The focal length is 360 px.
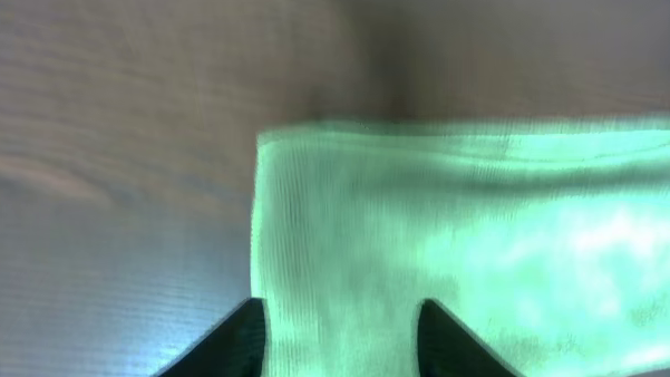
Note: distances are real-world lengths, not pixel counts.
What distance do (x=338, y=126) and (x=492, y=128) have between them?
92 millimetres

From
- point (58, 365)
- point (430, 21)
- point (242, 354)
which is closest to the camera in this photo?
point (242, 354)

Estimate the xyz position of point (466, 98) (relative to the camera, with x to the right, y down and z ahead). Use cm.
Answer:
(7.8, -5.3, 21.3)

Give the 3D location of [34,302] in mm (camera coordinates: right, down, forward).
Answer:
(-144, 55, 173)

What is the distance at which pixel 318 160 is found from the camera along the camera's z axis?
0.198m

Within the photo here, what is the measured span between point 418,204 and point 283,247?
0.255 ft

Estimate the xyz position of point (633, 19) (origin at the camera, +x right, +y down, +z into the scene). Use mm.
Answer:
(197, -111, 234)

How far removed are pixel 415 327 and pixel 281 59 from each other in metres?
0.164

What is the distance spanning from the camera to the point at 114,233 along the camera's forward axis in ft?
0.593

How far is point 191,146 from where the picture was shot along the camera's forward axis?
0.190 meters

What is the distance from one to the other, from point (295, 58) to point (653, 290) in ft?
0.838

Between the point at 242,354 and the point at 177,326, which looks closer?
the point at 242,354

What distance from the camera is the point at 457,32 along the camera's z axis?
21.6cm

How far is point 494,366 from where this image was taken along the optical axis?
61 mm

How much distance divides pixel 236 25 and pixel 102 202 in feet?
0.384

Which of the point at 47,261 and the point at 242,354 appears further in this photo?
the point at 47,261

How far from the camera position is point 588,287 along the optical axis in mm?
211

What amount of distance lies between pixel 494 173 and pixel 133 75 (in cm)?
20.7

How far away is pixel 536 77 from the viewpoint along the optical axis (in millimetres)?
221

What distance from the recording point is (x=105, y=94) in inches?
7.35

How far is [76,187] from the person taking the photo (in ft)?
0.592

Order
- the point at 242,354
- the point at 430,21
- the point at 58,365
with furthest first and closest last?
the point at 430,21
the point at 58,365
the point at 242,354
